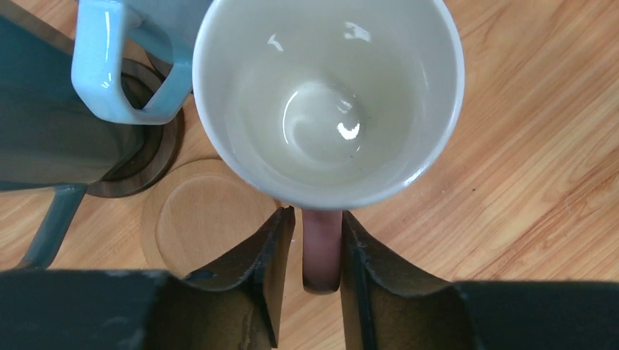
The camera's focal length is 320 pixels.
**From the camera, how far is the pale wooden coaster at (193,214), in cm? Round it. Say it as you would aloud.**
Twenty centimetres.

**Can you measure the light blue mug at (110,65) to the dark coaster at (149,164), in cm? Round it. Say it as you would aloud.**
Eleven centimetres.

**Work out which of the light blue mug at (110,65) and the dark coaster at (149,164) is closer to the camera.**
The light blue mug.

